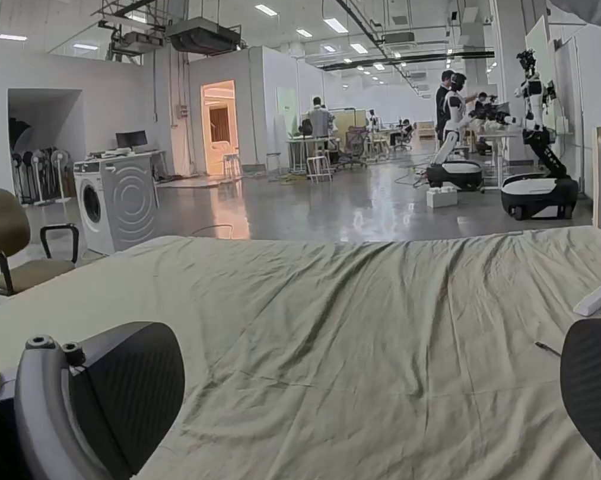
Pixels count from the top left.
Tell me the distance from the viewpoint to pixel x=239, y=119. Report lengths in centimetres. Just the number.
727
Camera distance of pixel x=279, y=34 (centimetres)? Just the number.
710
How far away from the viewer does pixel x=391, y=233 sit (centimetres)? Just the number.
288
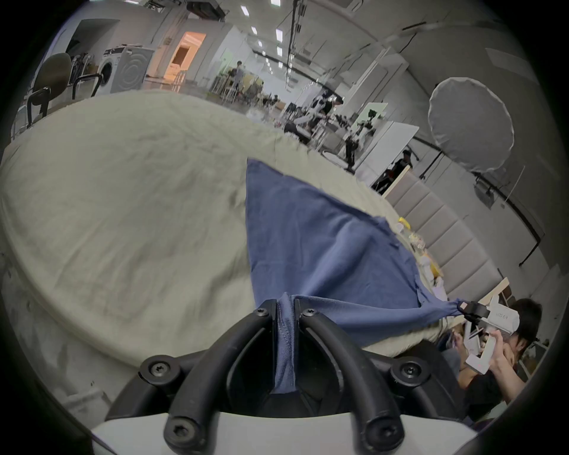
Tell me the distance from the viewpoint to pixel x=247, y=271. Report lengths in centimetres. Just the number.
18
Camera distance of pixel x=215, y=195 (centimetres)? Just the number.
24
How far away from the viewer does pixel x=225, y=206 sit (centimetres)? Just the number.
23
